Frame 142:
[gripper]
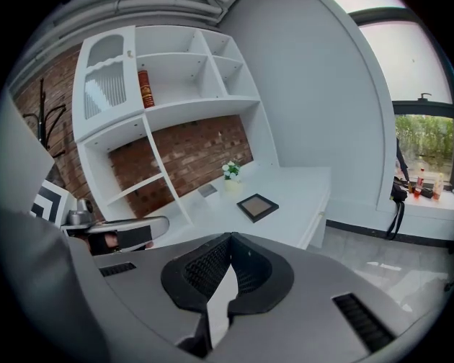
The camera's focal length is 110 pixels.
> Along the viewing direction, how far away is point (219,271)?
Around 8.0 cm.
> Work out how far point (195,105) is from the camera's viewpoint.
44.7 cm from the camera.
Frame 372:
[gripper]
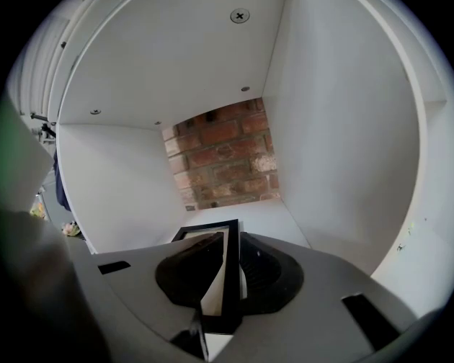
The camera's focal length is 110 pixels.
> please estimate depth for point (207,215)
Looks like 24.9 cm.
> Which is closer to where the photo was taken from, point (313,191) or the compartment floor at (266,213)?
Pretty sure it's point (313,191).
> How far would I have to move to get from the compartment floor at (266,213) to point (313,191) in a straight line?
Roughly 12.5 cm.
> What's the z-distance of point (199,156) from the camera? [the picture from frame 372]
Approximately 32.7 cm.
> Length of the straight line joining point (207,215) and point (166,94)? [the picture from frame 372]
~24.5 cm
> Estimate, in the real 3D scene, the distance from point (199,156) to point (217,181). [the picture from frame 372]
That's roughly 9.3 cm.
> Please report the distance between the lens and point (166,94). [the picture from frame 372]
About 11.5 cm from the camera.
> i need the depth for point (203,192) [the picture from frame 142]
About 62.8 cm from the camera.
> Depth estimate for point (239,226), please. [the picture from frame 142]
That's 35.9 cm.
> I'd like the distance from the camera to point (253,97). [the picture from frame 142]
59.4 cm, roughly.
